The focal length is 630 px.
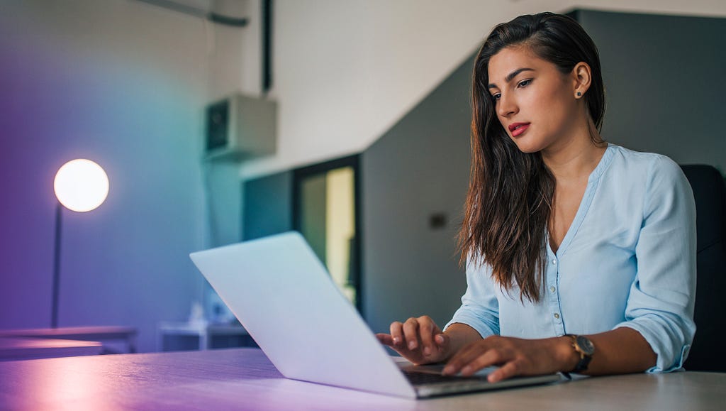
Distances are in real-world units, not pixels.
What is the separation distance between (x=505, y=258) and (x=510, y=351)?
60 centimetres

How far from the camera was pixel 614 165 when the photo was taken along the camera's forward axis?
4.33 feet

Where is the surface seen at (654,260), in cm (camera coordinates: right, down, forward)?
(53, 10, 115)

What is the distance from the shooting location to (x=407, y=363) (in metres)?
1.11

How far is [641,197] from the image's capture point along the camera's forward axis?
122 cm

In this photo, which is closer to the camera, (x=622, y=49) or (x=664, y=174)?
(x=664, y=174)

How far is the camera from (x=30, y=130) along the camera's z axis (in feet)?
14.9

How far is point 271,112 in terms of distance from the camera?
531 cm

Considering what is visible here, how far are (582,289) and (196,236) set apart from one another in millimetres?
4434

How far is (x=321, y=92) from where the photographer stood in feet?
16.1

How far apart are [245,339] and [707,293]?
3975mm

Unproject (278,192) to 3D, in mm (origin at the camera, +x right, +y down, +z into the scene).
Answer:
(-696, -105, 5180)

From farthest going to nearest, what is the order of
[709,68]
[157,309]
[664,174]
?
1. [157,309]
2. [709,68]
3. [664,174]

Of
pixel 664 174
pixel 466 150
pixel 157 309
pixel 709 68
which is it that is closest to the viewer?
pixel 664 174

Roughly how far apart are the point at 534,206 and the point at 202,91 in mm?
4537

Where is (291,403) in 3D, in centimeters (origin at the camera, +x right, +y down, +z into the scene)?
(-8, 22, 70)

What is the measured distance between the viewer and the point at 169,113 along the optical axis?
527 cm

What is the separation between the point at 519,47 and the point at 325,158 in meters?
3.37

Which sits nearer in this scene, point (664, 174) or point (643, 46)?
point (664, 174)

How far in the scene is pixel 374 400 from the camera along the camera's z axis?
2.31 ft

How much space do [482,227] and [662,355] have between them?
0.55m

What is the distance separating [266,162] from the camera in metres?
5.41

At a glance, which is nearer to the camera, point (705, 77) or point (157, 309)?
point (705, 77)
